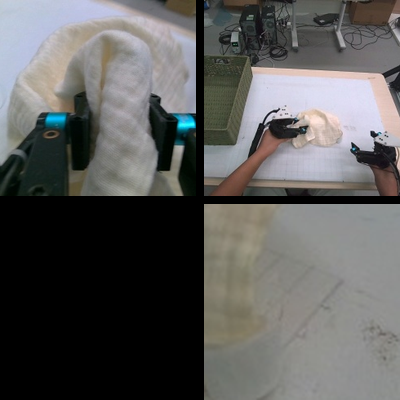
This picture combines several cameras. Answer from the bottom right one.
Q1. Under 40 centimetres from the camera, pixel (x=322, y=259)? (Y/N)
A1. Y

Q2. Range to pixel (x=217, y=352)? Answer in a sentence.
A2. It's about 17.1 centimetres away.

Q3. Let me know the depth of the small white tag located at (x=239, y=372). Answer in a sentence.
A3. I'd estimate 17.4 centimetres.

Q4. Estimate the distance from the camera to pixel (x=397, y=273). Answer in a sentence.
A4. It's roughly 24.8 centimetres from the lens.

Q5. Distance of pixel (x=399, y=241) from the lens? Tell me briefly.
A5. Around 27.1 centimetres.

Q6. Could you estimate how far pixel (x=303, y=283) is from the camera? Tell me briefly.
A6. Approximately 23.9 centimetres.

